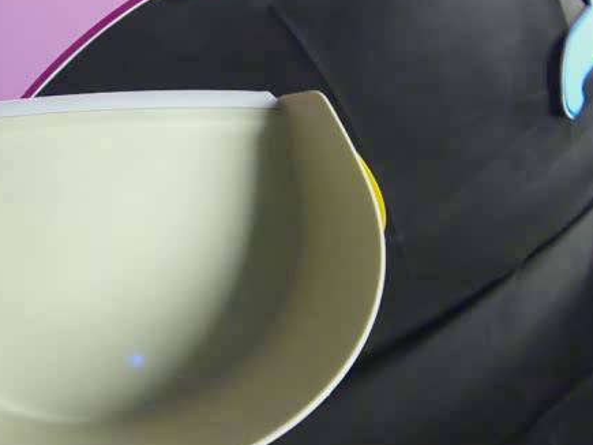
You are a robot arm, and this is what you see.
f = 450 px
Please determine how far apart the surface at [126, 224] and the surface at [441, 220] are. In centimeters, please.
57.2 centimeters
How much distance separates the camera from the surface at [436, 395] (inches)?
30.2 inches
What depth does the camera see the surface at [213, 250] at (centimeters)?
15.0 centimeters
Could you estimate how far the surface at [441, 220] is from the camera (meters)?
0.637 meters
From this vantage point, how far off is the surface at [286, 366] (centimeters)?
13.2 centimeters
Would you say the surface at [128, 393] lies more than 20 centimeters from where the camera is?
nope
